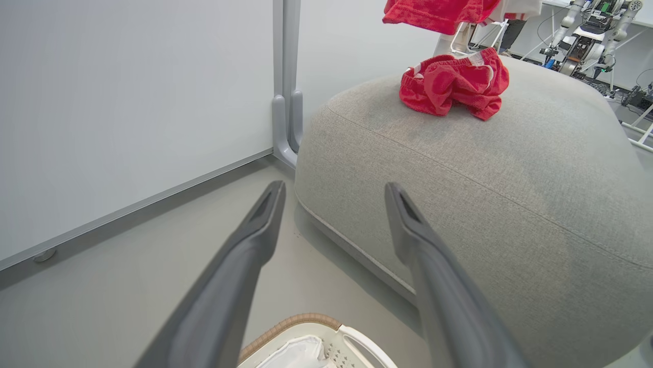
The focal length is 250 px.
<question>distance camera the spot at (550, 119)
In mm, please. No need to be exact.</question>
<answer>approximately 413 millimeters</answer>
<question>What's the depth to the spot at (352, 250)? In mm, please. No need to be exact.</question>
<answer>approximately 476 millimeters</answer>
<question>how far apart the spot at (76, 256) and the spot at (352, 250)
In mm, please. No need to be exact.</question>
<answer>approximately 560 millimeters</answer>
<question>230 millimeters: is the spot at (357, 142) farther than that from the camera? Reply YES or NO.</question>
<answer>YES</answer>
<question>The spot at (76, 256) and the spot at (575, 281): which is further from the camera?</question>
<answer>the spot at (76, 256)</answer>
